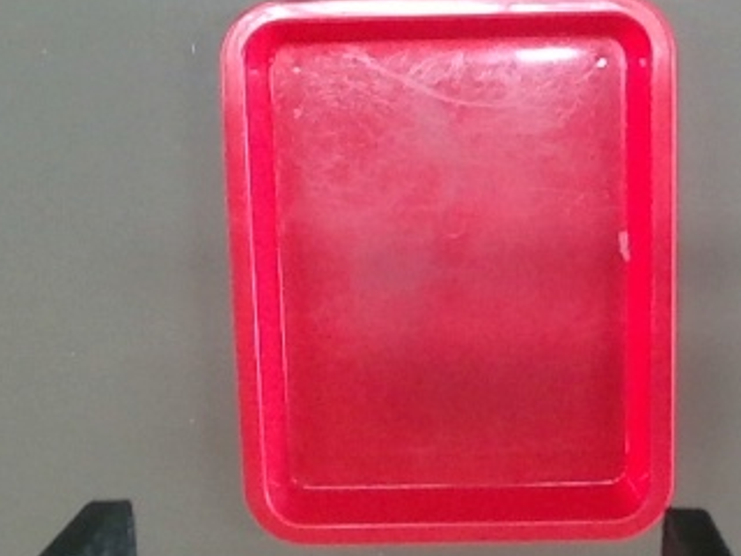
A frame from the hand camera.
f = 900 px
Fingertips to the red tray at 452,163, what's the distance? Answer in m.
My estimate: 0.402 m.
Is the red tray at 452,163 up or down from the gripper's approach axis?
It's up.
